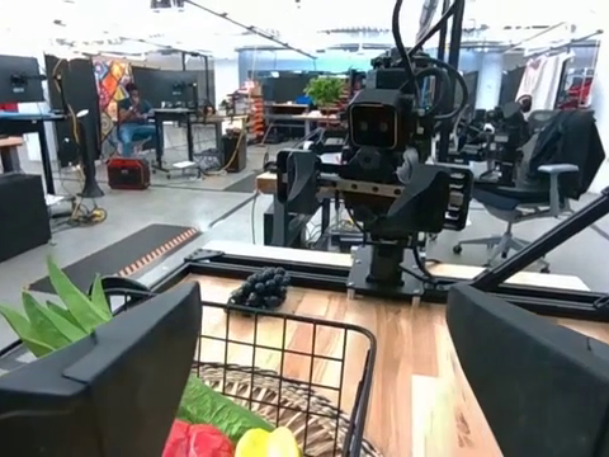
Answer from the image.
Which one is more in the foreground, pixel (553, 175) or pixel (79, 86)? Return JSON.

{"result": "pixel (553, 175)"}

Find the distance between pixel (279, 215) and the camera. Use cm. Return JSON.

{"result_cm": 200}

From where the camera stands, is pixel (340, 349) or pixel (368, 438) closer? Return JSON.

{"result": "pixel (368, 438)"}

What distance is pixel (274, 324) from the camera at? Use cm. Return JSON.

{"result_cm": 62}

